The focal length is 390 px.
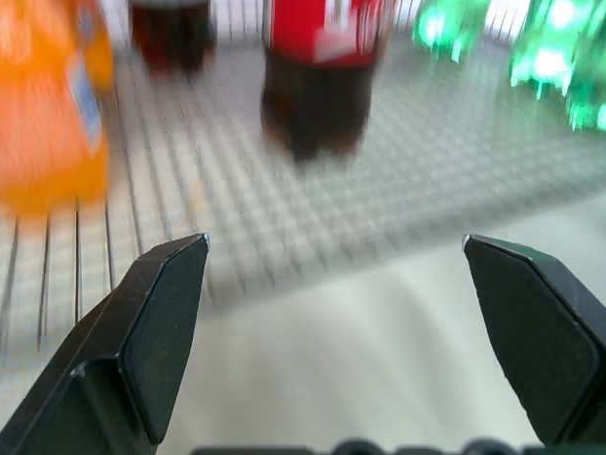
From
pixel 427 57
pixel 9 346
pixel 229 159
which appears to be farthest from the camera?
pixel 427 57

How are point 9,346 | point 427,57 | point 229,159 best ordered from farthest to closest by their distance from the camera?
point 427,57, point 229,159, point 9,346

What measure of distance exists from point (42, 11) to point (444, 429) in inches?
8.11

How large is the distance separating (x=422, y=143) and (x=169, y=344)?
217 millimetres

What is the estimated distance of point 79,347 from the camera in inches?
2.38

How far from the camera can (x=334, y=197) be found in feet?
0.67

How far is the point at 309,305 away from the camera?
0.16 meters

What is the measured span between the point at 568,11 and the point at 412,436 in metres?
0.29

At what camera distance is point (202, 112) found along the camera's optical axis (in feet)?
0.84

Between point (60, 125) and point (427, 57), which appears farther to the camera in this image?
point (427, 57)

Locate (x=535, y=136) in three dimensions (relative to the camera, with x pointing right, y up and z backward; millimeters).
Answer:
(163, 64, -266)

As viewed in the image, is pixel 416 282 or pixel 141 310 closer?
pixel 141 310

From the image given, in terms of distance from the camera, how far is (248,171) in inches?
8.49

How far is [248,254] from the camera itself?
173 millimetres

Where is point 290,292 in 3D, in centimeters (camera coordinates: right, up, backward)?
(-0.5, -2.7, -16.1)

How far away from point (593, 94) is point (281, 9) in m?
0.22

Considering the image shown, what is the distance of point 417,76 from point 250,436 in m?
0.30

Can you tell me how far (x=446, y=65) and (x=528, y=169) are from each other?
15.6cm

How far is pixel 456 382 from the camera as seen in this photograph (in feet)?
0.45

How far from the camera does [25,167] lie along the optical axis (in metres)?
0.16

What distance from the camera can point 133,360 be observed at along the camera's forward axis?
2.43 inches

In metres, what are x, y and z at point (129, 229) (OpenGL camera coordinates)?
(-0.081, -0.001, -0.180)

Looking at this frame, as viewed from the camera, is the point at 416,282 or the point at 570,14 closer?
the point at 416,282
